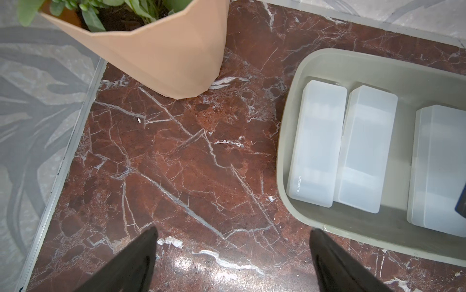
Prompt: Looking at the gripper, is the flower pot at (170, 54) off to its left or its right?
Response: left

Prompt: How much approach distance remains between the fingertips and the flower pot (m)?
Response: 0.125 meters

